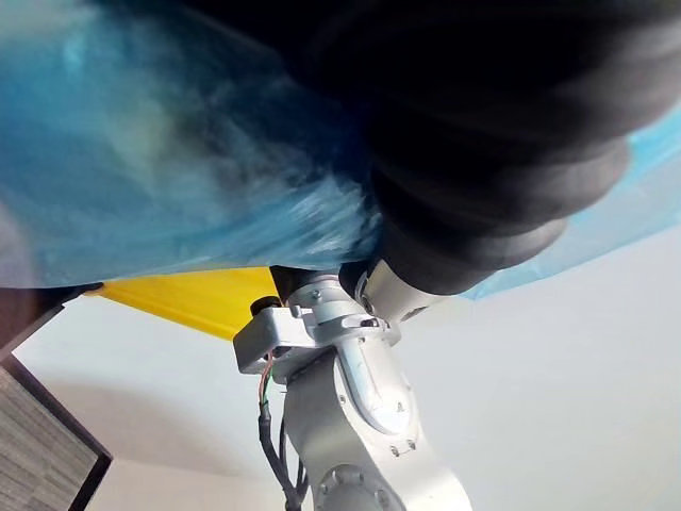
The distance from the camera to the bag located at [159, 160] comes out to 0.077 meters.
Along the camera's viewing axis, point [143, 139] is 0.076 meters out.
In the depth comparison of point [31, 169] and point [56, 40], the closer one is point [56, 40].
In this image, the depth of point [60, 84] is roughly 0.062 meters.
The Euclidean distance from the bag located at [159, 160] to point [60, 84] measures 0.021 meters.
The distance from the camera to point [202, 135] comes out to 0.075 meters.
